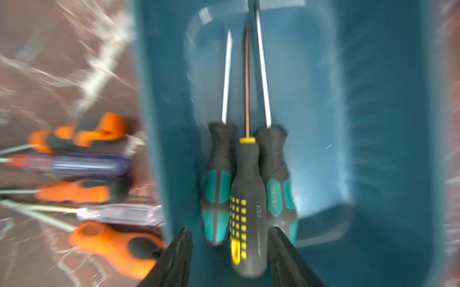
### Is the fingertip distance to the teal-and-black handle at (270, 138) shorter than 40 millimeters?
Nope

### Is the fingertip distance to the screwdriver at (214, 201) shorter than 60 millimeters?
Yep

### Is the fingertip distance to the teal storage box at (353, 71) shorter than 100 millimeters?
Nope

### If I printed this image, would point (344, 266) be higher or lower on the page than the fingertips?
Lower

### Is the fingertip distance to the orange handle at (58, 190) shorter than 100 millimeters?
Nope

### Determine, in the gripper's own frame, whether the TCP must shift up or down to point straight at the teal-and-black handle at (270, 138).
Up

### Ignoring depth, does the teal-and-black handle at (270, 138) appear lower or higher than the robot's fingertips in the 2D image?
Higher

